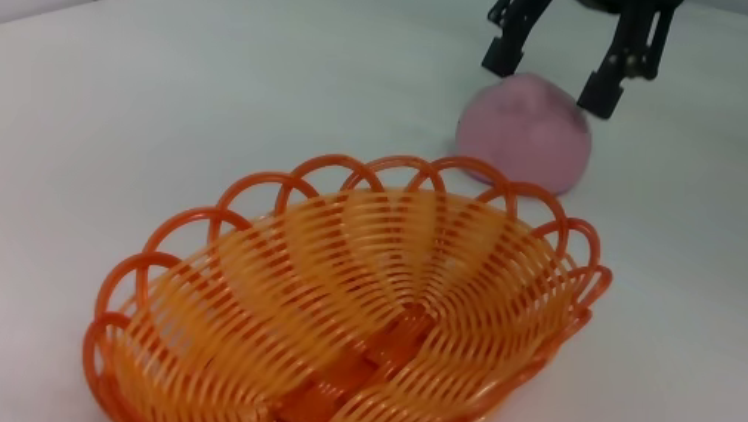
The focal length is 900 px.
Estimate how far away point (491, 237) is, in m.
0.319
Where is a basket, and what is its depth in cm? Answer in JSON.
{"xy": [374, 311], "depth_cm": 29.9}
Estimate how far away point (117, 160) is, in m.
0.390
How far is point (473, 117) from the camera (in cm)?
41.2
